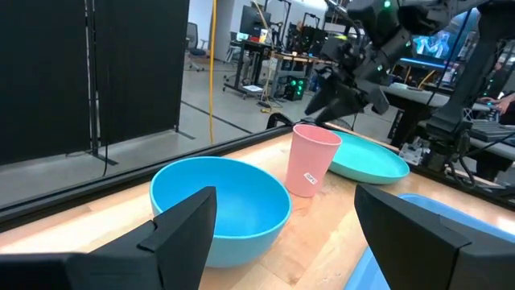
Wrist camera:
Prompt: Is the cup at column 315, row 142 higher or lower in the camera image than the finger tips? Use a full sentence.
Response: The cup at column 315, row 142 is higher in the camera image.

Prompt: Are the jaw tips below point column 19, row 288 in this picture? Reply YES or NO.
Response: NO.

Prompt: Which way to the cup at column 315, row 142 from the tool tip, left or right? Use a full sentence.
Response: The cup at column 315, row 142 is positioned to the gripper's right.

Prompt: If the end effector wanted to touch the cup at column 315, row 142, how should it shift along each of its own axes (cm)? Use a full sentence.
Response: The TCP reaches the cup at column 315, row 142 after a tool-frame translation of 7.4 centimetres right, 7.2 centimetres down and 27.9 centimetres forward.

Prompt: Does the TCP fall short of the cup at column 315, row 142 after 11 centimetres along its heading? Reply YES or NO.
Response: YES

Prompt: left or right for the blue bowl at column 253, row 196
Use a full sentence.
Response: With the gripper as reference, the blue bowl at column 253, row 196 sits to the left.

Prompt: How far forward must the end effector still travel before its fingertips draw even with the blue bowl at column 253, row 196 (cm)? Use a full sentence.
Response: Along where the gripper points, the separation between its tips and the blue bowl at column 253, row 196 is 20.5 centimetres.

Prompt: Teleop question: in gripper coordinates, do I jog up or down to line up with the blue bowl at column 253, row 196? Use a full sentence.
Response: For pointing at the blue bowl at column 253, row 196, the required vertical shift in the gripper frame is down.

